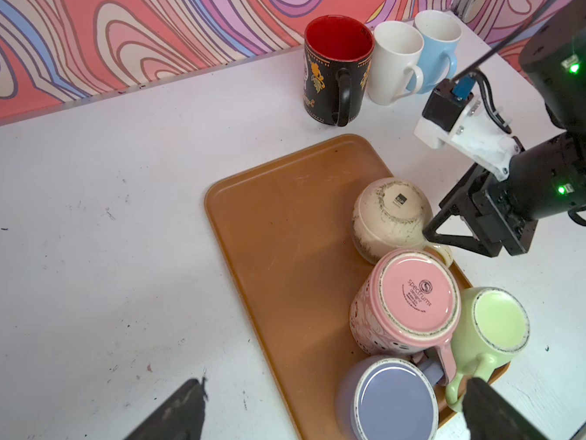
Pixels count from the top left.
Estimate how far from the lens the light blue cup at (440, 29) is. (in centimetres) I'd estimate 51 cm.
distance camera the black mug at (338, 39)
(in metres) The depth is 0.47 m.
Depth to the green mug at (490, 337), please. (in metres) 0.27 m.
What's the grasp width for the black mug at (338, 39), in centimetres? That'd be about 9 cm.
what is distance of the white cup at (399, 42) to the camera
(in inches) Depth: 20 in.
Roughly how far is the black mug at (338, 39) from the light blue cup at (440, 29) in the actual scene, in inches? 7 in or so.
